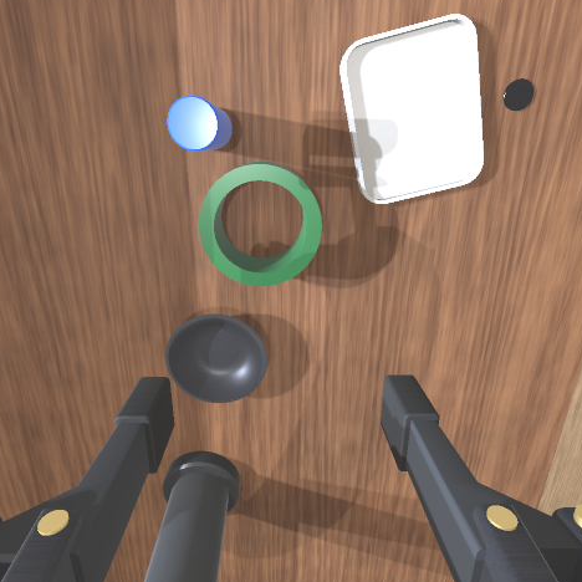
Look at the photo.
Query: The bowl near <217, 358> is it farther from camera than the cylinder near <198, 124>?
Result: Yes
Query: What's the camera's distance to the tray near <414, 108>? A rough figure will do.
Result: Roughly 13 inches
Query: What depth would a depth sensor at the camera report for the point at <521, 80>? A rough figure will do.
Result: Roughly 13 inches
